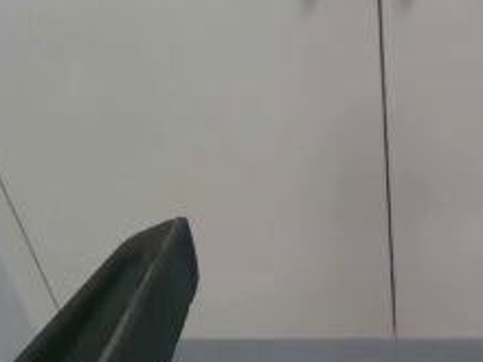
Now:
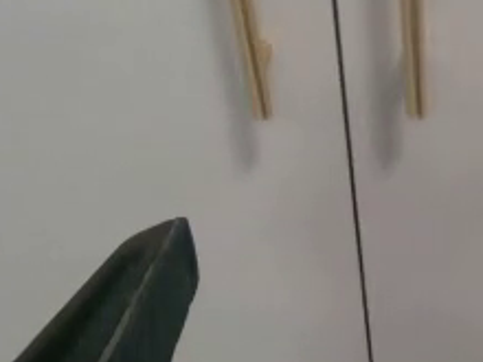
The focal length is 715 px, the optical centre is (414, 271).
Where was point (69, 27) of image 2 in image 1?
out of view
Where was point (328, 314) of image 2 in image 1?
[358, 126]
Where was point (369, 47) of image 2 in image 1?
out of view
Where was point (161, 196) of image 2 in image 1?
[250, 23]
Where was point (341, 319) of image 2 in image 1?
[367, 129]
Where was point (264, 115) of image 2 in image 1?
out of view
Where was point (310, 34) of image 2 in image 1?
out of view
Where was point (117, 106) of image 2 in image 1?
out of view
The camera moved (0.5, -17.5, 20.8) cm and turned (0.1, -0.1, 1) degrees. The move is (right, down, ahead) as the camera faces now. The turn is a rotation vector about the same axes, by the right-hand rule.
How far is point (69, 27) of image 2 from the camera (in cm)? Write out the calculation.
Same point in image 1: out of view, so can't triangulate
Depth by eye ≈ 36.7 cm
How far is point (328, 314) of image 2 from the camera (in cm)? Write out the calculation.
Same point in image 1: (358, 126)
Lens distortion: small
Corrected for the turn = (358, 126) rotated by (-0.1, 0.1, -1) degrees = (357, 128)
Parallax in y = 128 - 314 = -186 px
Pixels from centre = 128 - 271 = -143 px
Depth = (focal length × move down - pixels from centre × move ahead) / parallax = (715 × (-17.5) - (-143) × 20.8) / (-186) = (-12512.5 - (-2974.4)) / (-186) = -9538.1 / (-186) = 51.3 cm
